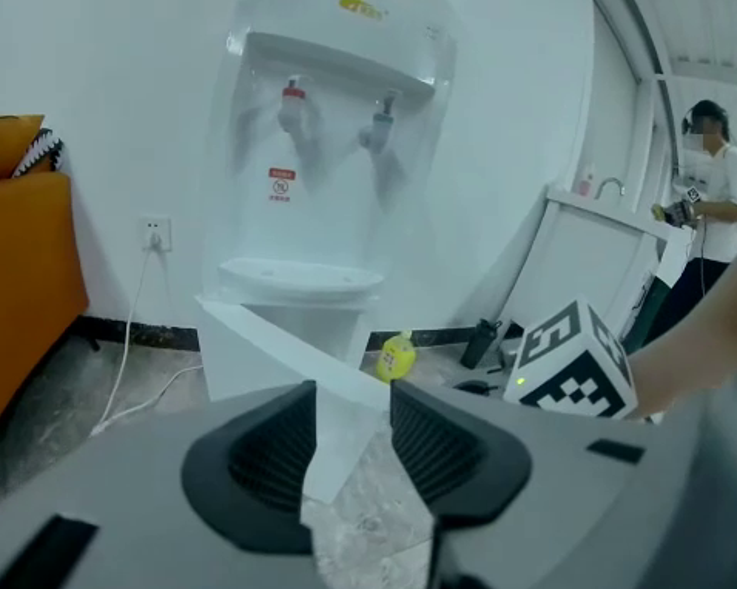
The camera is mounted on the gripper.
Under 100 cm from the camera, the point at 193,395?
Yep
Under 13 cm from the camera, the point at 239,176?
Nope
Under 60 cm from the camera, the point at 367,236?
Yep
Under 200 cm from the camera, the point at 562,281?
Yep
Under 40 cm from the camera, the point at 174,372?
Nope
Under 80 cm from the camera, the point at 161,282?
Yep
